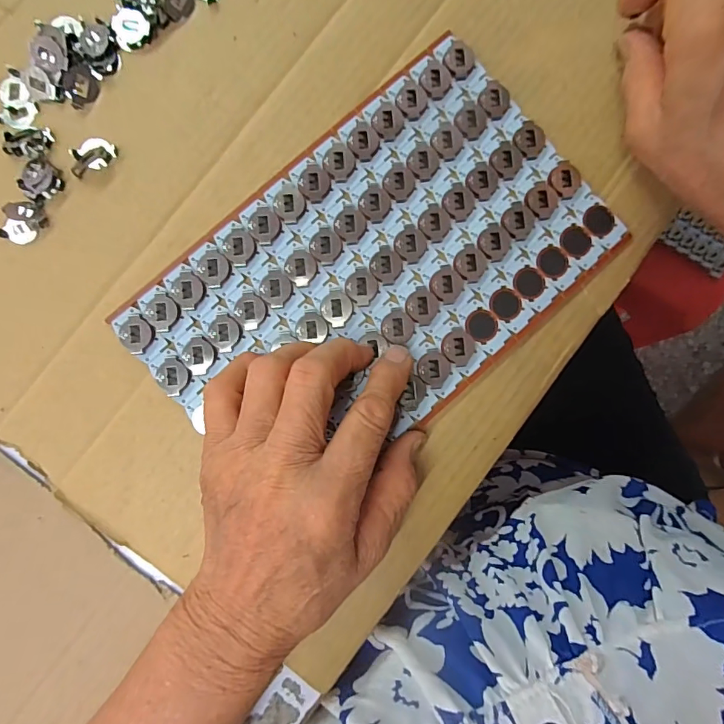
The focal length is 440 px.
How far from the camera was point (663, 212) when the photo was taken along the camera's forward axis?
256 mm

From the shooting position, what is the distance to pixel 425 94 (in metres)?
0.248

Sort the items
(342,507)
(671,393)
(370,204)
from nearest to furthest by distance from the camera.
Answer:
(342,507) < (370,204) < (671,393)

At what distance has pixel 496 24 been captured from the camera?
0.846 ft

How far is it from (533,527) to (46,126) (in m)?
0.357

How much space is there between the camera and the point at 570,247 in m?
0.250

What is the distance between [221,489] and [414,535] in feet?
0.366

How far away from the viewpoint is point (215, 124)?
25.1cm

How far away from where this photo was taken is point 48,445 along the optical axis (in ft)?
0.784

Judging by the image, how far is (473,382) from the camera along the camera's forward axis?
24.6cm

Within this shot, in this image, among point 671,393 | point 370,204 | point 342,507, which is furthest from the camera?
point 671,393

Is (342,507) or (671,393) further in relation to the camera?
(671,393)

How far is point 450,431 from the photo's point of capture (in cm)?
24.7

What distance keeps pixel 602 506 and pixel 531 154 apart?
0.216 meters

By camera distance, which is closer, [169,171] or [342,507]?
[342,507]

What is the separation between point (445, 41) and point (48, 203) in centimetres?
24.0

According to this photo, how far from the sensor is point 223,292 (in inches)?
9.56

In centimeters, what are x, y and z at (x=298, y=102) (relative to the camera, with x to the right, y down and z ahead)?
(-3.6, -14.7, 25.2)

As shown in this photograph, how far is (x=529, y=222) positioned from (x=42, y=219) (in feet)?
0.879

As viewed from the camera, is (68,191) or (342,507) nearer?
(342,507)

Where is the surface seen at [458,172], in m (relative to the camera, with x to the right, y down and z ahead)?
(0.054, -0.106, 0.250)

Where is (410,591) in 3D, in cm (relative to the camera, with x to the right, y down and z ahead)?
(2.9, 13.6, 26.5)

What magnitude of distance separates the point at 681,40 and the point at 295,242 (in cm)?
19.4
